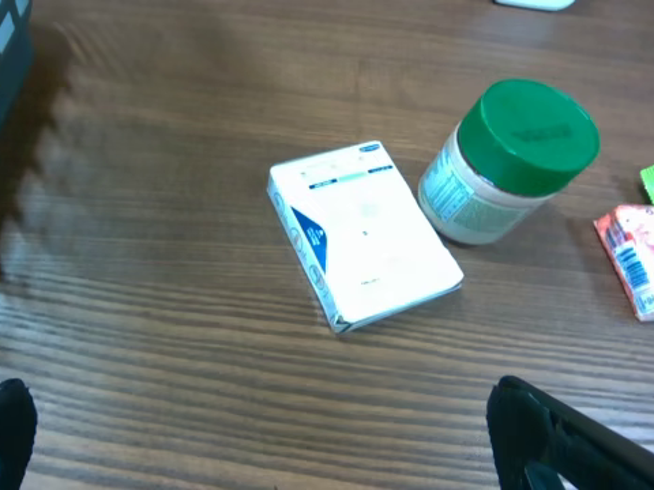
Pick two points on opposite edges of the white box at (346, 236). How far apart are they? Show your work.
Physical size ≈ 8.1 cm
Edges: (300, 258), (416, 203)
Apparent size = √((416 - 300)² + (258 - 203)²) = 128 px
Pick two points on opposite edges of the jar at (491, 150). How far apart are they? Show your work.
Physical size ≈ 6.3 cm
Edges: (462, 121), (542, 202)
Apparent size = √((542 - 462)² + (202 - 121)²) = 114 px
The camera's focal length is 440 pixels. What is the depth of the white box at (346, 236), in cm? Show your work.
Depth = focal length × physical size / apparent size = 440 × 8.1 / 128 = 27.8 cm
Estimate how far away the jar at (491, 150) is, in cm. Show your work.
Depth = focal length × physical size / apparent size = 440 × 6.3 / 114 = 24.3 cm
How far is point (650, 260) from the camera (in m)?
0.271
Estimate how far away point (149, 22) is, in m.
0.367
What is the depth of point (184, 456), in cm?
21.8
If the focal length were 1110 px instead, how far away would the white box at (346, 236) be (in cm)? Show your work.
Depth = focal length × physical size / apparent size = 1110 × 8.1 / 128 = 70.2 cm
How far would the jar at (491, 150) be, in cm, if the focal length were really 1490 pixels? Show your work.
Depth = focal length × physical size / apparent size = 1490 × 6.3 / 114 = 82.3 cm
